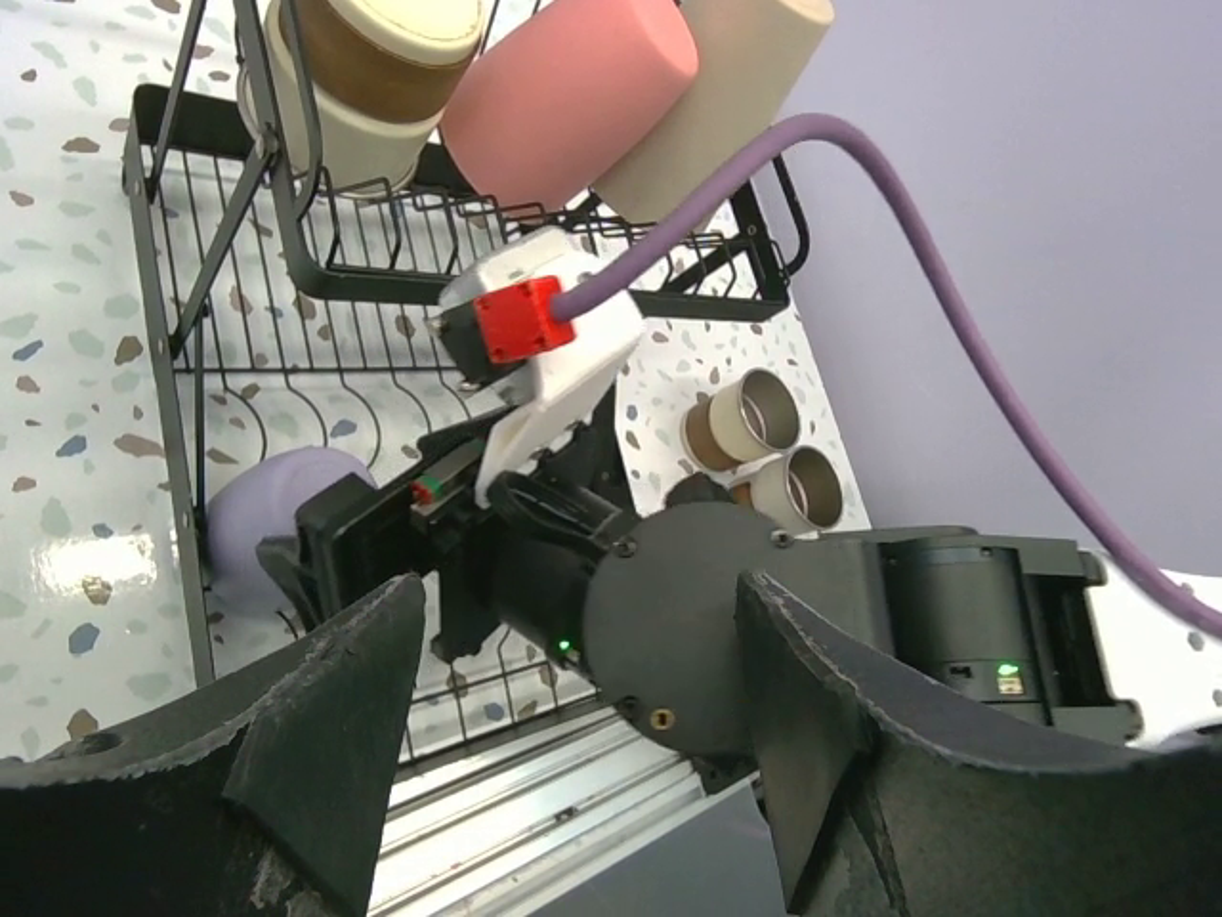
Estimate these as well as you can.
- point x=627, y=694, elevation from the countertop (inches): 13.3
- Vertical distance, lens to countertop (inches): 18.6
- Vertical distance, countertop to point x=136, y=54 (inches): 0.0
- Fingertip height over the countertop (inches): 13.8
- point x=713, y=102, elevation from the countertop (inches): 11.2
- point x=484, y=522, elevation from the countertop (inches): 10.3
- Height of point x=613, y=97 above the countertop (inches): 11.1
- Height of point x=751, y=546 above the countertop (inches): 14.2
